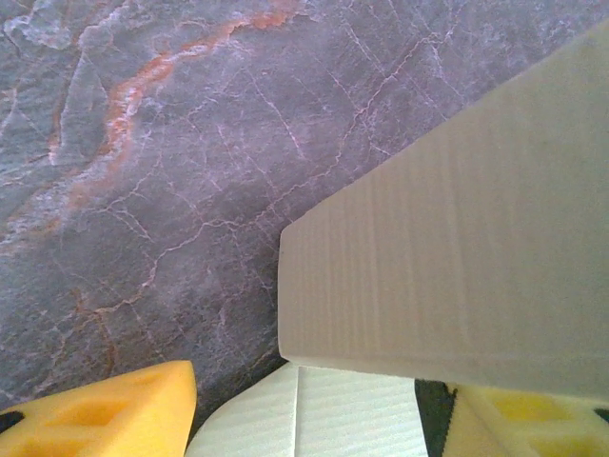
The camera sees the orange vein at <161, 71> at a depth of 4 inches.
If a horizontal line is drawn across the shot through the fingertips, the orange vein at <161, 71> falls above it.
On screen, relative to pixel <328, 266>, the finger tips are lower.
